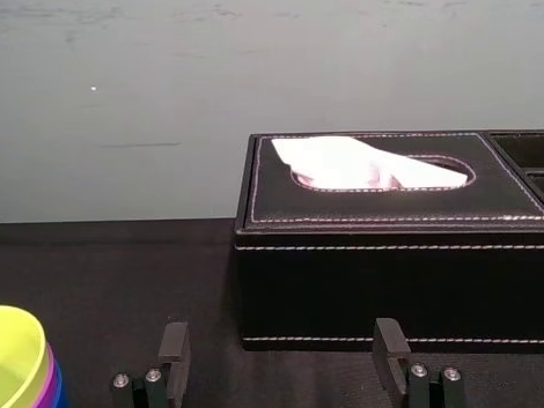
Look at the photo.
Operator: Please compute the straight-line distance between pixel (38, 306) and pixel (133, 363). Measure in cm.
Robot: About 9.8 cm.
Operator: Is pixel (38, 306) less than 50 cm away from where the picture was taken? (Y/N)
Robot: Y.
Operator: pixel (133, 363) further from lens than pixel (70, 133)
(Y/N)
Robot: N.
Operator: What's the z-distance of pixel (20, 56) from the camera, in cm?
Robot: Looks like 59.1 cm.
